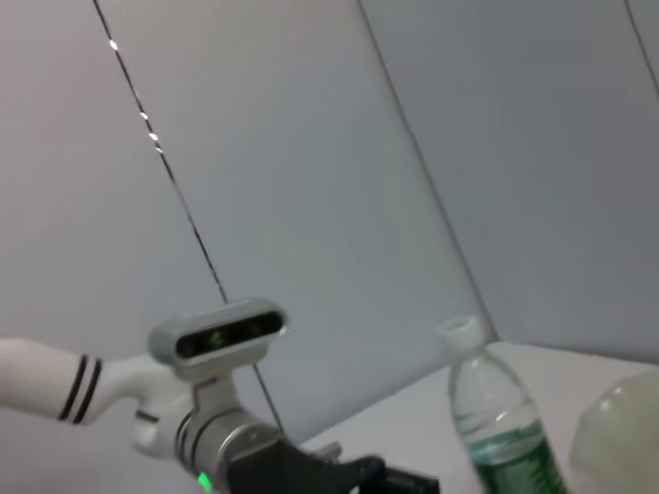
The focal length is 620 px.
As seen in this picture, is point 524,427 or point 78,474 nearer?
point 524,427

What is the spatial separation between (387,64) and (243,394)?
52.0 cm

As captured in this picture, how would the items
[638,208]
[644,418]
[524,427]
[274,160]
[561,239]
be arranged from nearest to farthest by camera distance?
[524,427] → [644,418] → [638,208] → [561,239] → [274,160]

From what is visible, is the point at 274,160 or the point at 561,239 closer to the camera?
the point at 561,239

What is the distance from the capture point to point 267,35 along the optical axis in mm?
882

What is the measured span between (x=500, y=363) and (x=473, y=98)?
17.05 inches

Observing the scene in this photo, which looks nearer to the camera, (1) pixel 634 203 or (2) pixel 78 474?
(1) pixel 634 203

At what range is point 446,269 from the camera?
942 mm

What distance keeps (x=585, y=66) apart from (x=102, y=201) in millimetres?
575

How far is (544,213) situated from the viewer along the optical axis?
2.466 feet

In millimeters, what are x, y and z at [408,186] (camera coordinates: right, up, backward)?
(108, 93, -930)

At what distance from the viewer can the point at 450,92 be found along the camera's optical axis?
32.43 inches

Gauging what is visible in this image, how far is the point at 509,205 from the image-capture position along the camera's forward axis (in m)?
0.802

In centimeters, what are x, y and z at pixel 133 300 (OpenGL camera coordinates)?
(-25.7, -6.5, -79.4)

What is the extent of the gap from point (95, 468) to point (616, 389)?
60.2 cm

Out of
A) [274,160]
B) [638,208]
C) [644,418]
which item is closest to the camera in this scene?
[644,418]

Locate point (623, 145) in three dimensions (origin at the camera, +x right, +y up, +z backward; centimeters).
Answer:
(28.3, 10.2, -62.0)

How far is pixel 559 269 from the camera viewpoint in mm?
764

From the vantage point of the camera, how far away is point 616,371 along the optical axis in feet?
2.278

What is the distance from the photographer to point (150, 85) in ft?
2.714

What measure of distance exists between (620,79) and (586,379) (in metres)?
0.326

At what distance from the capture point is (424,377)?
0.917 metres

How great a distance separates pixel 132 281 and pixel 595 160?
0.563 meters
